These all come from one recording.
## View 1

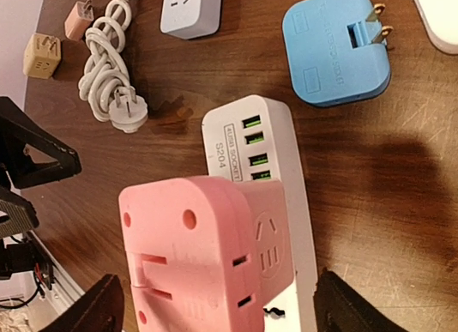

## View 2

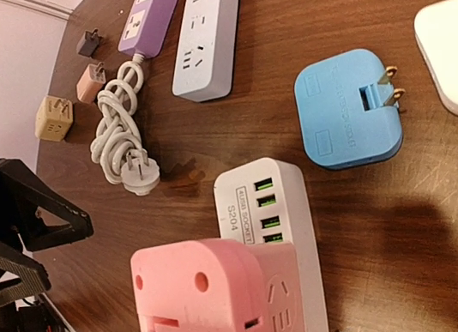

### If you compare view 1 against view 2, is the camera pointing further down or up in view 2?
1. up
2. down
1

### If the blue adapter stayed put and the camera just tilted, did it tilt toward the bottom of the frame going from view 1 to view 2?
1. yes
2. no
2

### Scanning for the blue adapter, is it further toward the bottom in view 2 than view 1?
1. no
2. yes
2

